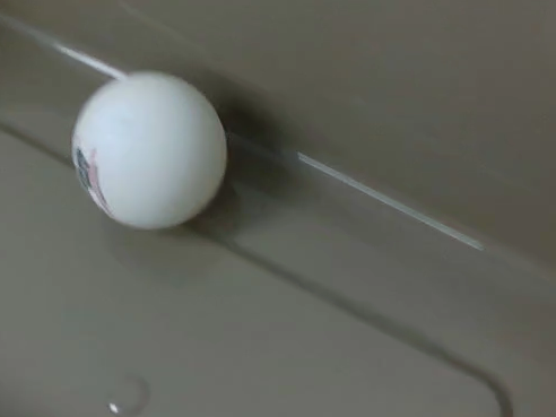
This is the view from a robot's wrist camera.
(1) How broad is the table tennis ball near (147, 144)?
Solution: Around 0.039 metres.
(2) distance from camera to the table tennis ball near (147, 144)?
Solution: Around 0.256 metres.
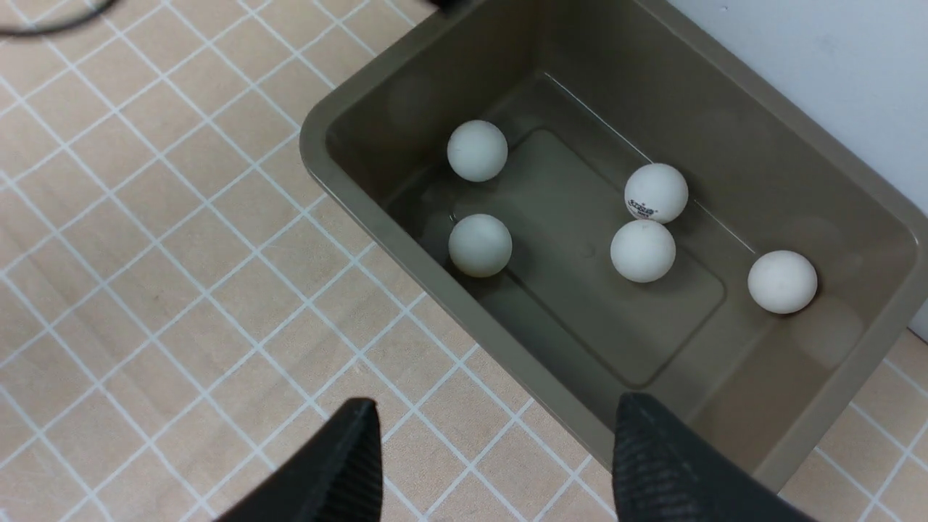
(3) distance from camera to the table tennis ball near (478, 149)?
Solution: Around 0.427 metres.
